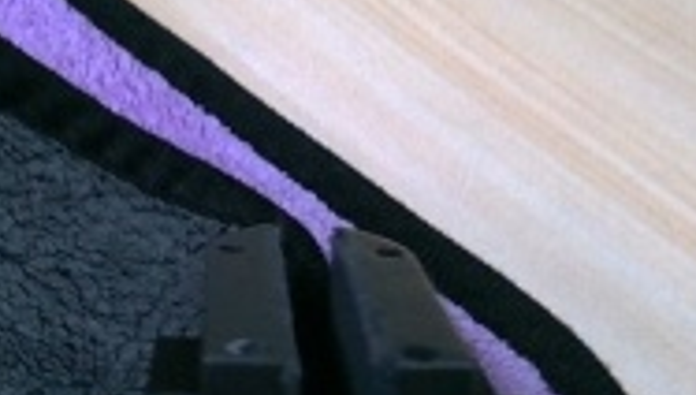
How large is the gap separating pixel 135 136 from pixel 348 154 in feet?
0.126

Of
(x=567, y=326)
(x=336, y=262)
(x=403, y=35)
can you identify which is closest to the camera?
(x=336, y=262)

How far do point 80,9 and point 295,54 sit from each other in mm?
41

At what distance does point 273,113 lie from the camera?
13.1cm

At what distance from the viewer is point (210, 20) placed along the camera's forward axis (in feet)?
0.514

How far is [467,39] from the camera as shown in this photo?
0.158 meters

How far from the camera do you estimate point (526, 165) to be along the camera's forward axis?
14.3cm

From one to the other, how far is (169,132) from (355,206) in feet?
0.104

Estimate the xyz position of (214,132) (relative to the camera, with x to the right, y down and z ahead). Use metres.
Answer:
(-0.021, -0.010, 0.125)

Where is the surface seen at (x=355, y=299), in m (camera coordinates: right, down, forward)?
(0.000, 0.010, 0.084)

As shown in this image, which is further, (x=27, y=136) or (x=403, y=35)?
(x=403, y=35)

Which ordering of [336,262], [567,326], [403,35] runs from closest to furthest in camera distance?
[336,262]
[567,326]
[403,35]

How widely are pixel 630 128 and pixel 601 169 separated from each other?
0.011 metres

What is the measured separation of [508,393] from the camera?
0.095 m

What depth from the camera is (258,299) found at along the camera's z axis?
0.083 metres

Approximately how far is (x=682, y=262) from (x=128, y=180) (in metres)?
0.086

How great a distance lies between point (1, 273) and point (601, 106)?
107 mm

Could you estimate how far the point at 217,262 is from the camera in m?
0.090

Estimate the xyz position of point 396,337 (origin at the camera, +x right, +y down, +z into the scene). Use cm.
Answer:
(0.4, 1.3, 7.6)

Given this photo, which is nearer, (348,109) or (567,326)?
(567,326)

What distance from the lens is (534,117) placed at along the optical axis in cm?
14.9

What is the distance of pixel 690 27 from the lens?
164 millimetres

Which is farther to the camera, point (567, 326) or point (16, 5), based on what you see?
point (16, 5)
